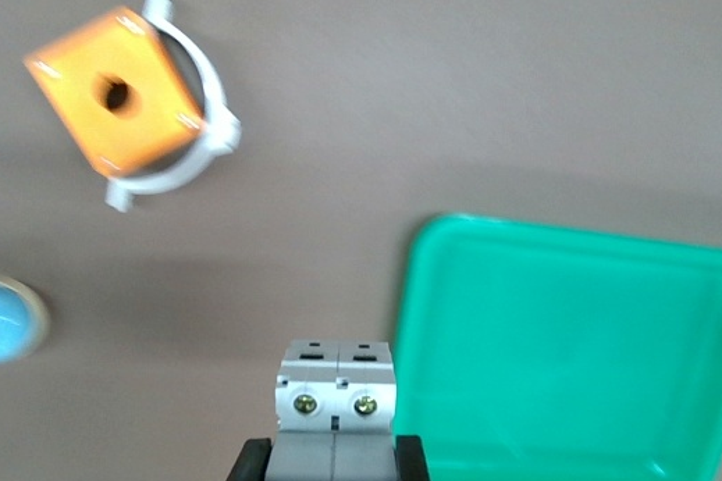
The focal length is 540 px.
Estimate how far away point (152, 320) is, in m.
0.435
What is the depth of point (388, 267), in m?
0.448
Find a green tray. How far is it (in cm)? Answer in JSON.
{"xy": [576, 364], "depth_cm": 49.2}
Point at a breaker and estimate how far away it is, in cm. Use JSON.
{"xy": [331, 476], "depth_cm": 14.0}
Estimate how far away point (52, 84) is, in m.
0.327
